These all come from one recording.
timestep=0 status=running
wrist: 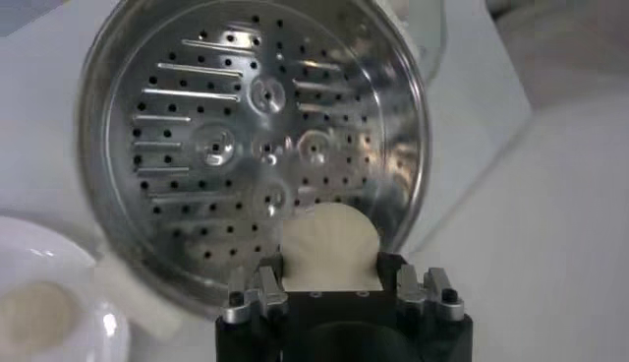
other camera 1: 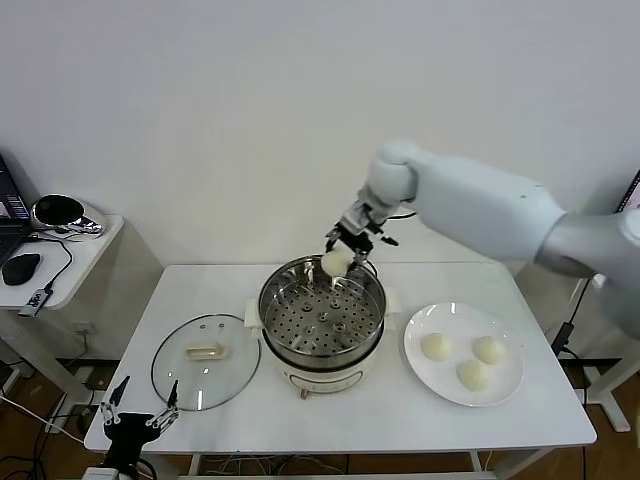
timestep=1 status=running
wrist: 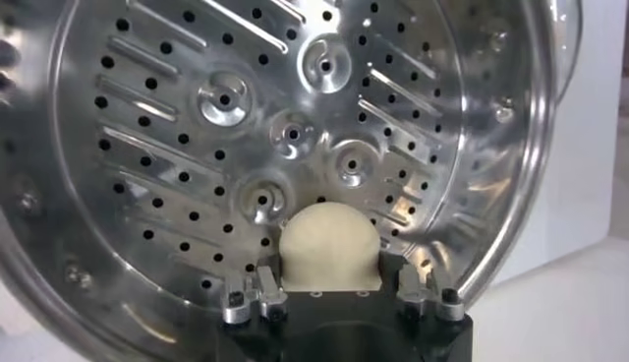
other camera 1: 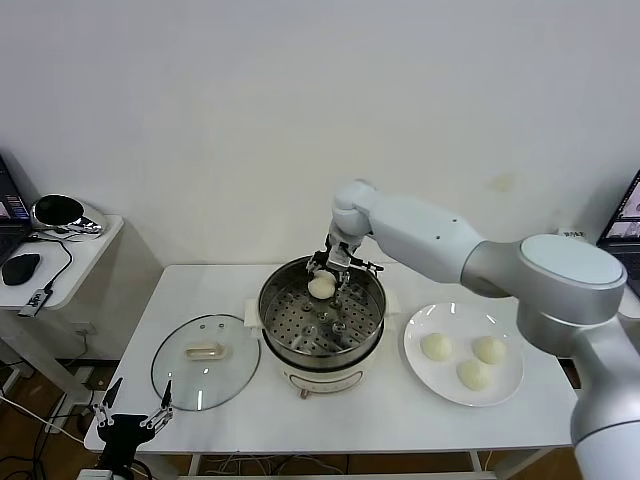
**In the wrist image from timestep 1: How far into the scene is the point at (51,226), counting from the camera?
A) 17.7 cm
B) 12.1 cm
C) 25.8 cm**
A

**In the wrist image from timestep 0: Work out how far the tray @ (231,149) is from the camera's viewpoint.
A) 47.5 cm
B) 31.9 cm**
B

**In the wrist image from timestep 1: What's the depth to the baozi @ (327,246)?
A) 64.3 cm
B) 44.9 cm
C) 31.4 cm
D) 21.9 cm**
D

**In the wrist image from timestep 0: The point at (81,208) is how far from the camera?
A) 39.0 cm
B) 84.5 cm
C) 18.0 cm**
A

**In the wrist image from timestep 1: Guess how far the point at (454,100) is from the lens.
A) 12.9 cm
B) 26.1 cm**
B

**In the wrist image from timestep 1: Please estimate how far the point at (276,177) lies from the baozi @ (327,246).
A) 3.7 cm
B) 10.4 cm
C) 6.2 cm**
C

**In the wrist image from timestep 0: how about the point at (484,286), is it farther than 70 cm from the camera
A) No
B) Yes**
A

